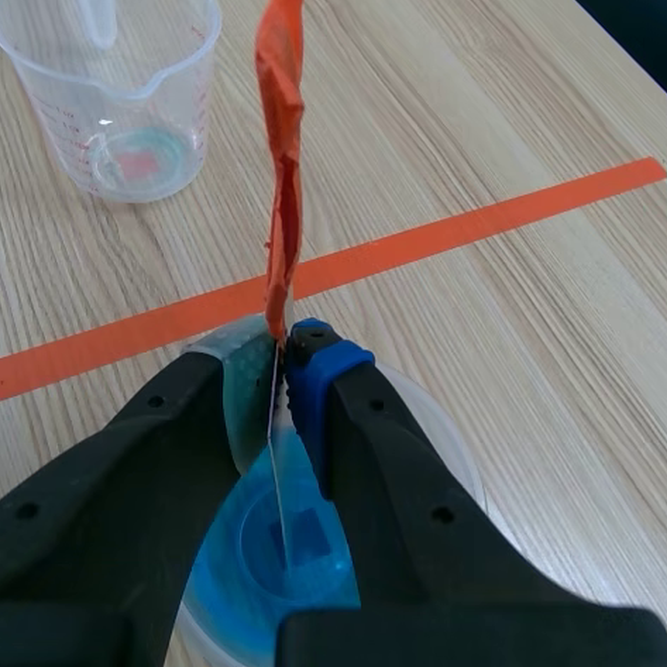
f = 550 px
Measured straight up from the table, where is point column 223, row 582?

Approximately 0.017 m

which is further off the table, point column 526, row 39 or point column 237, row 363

Point column 237, row 363

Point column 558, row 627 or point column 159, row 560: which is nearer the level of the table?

Point column 159, row 560

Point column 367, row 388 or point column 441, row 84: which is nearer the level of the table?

Point column 441, row 84

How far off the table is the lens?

Approximately 0.244 m

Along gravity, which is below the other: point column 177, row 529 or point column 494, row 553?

Point column 177, row 529

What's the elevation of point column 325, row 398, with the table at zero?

Approximately 0.151 m

